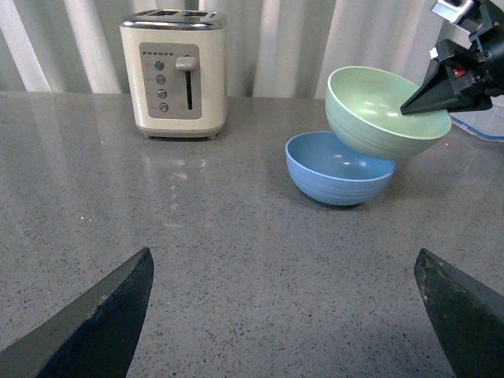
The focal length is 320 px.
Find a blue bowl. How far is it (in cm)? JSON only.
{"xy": [326, 164], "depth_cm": 44.4}
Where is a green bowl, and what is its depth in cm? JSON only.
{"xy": [365, 96], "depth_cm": 41.3}
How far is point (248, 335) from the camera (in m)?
0.236
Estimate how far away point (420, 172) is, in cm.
47.2
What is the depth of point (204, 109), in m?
0.488
